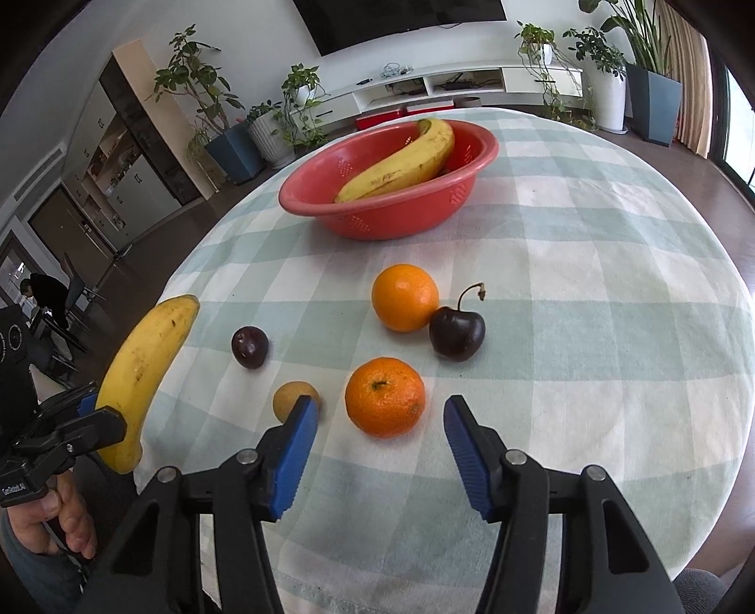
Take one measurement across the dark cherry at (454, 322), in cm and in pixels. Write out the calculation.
True span ~ 2.9 cm
Endpoints: (429, 323), (484, 322)
Span in the image = sqrt((484 - 429)**2 + (323 - 322)**2) = 55 px
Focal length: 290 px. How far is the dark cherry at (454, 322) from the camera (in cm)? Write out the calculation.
Depth = focal length * true span / span in the image = 290 * 2.9 / 55 = 15.3 cm
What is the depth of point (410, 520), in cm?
11.2
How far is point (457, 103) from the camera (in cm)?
148.7
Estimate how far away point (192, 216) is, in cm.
237.6
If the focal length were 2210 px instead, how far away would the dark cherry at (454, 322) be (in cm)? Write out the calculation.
Depth = focal length * true span / span in the image = 2210 * 2.9 / 55 = 116.5 cm
